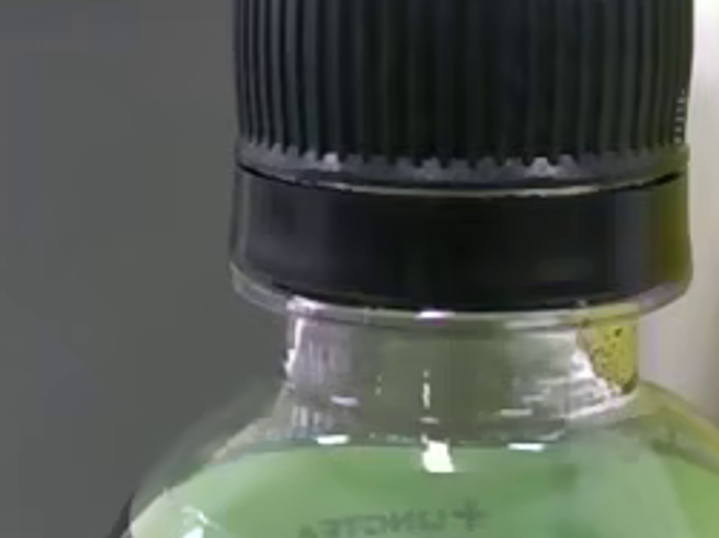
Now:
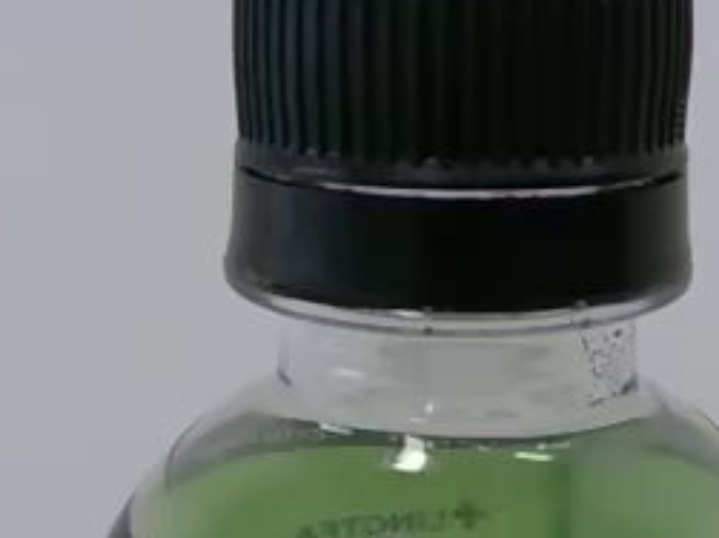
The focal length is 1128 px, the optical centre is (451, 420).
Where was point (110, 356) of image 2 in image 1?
out of view
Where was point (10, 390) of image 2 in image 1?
out of view
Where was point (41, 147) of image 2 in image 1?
out of view
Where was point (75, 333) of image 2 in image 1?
out of view
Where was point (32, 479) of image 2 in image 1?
out of view
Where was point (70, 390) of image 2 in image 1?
out of view
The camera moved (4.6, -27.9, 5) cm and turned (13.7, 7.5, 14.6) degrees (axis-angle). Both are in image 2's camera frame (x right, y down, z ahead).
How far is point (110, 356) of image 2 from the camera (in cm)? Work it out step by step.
Same point in image 1: out of view, so can't triangulate
Depth ~ 23.0 cm
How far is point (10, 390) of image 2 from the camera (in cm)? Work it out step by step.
Same point in image 1: out of view, so can't triangulate
Depth ~ 23.1 cm
